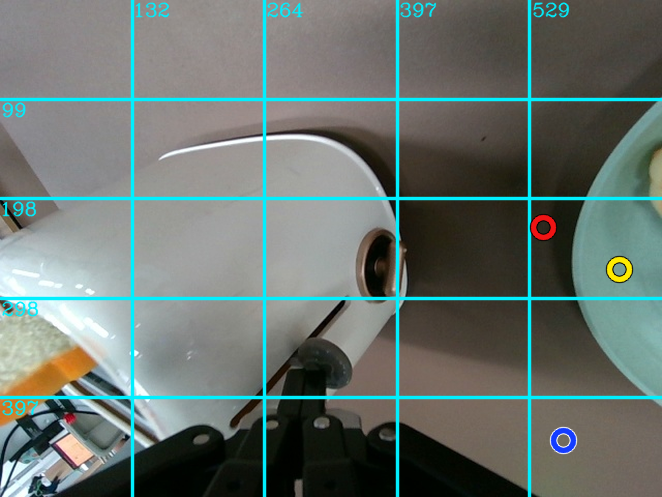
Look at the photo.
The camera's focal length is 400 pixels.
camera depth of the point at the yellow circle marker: 17 cm
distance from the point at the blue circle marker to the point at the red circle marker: 16 cm
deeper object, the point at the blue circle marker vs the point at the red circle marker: The point at the blue circle marker
